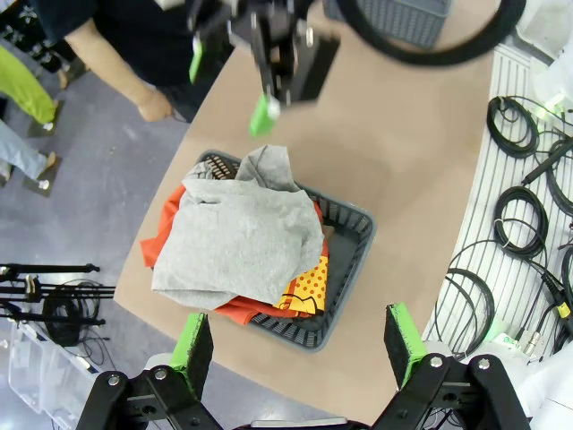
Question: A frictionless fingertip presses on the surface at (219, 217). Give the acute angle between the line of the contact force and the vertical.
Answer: ~14 degrees

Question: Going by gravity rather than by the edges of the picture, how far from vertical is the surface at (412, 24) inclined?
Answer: ~5 degrees

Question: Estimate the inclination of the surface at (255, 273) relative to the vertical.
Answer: ~74 degrees

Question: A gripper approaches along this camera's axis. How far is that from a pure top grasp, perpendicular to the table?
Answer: ~13 degrees

